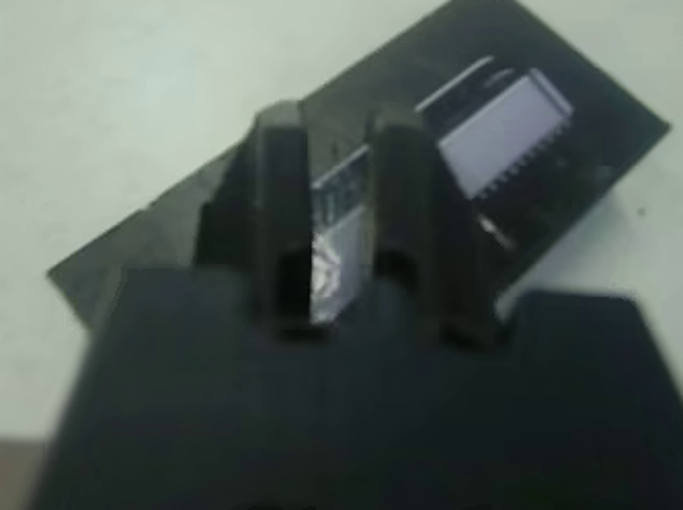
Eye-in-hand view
The range from the camera to pixel (x=663, y=230) is 14.9 cm.
Of the two, pixel (x=681, y=269) and pixel (x=663, y=54), the farther is pixel (x=663, y=54).
The real-world distance between pixel (x=663, y=54) and pixel (x=663, y=230) is approximately 5.7 cm.
The camera sees pixel (x=577, y=240) at a depth of 14.6 cm.
Pixel (x=405, y=64) lies at roughly 13.5 cm from the camera.
In this image, the depth of pixel (x=333, y=9) is roughly 16.2 cm.
